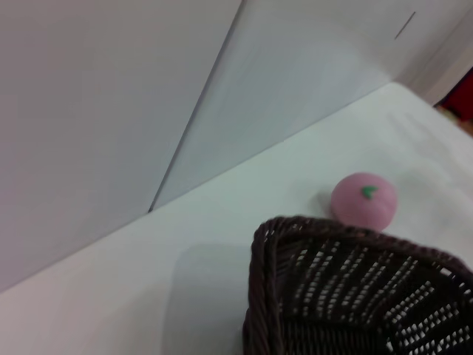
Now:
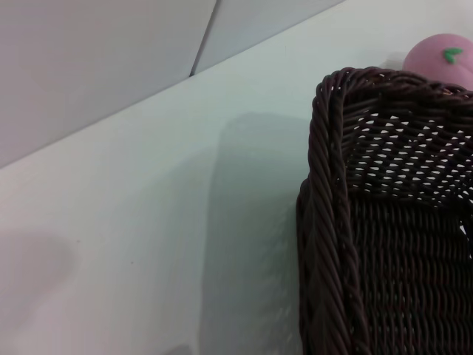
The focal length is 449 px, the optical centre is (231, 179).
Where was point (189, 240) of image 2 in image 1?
out of view
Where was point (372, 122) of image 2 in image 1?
[303, 257]
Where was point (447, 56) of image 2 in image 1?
[366, 193]
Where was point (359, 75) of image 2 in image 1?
[288, 223]
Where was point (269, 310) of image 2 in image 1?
out of view
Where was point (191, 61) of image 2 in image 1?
[150, 201]
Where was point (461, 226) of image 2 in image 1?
[388, 343]
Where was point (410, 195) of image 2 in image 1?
[343, 316]
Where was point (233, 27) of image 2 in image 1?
[187, 173]
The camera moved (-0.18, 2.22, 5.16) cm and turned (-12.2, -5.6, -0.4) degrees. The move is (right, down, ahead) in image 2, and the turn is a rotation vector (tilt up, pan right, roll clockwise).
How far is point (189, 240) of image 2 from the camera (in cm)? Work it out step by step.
Match in image 1: out of view, so can't triangulate
Depth ≈ 27.4 cm
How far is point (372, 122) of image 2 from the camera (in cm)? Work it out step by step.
Match in image 1: (303, 257)
Lens distortion: small
Corrected for the turn = (303, 257) rotated by (12.2, 5.6, 0.4) degrees = (347, 162)
Disparity in y = 162 - 122 = 40 px
Pixels from centre = 162 - 179 = -17 px
Depth = (focal length · move down - pixels from centre · move ahead) / disparity = (449 · 2.22 - (-17) · 5.16) / 40 = (996.78 - (-87.72)) / 40 = 1084.5 / 40 = 27.1 cm
